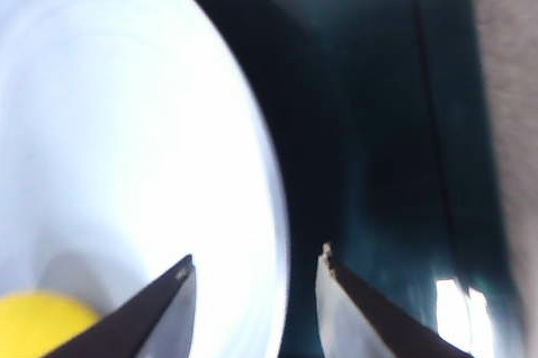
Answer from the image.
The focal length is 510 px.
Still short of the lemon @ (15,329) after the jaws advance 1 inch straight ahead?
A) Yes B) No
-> A
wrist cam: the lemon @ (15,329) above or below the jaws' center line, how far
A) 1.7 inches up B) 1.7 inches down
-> B
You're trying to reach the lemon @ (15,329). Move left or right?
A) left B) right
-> A
